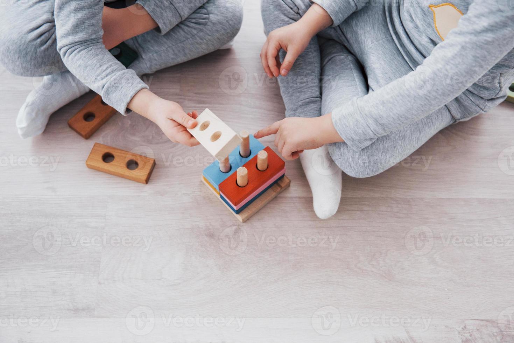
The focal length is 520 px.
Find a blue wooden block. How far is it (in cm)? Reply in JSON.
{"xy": [251, 200], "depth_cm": 88.9}
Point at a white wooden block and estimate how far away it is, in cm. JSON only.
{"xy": [215, 134], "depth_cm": 75.5}
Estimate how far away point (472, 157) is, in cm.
96.6
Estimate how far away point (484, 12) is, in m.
0.67
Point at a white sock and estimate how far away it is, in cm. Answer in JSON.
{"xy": [322, 180], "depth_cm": 89.2}
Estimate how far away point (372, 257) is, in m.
0.89
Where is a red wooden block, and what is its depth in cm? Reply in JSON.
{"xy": [253, 178], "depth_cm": 86.2}
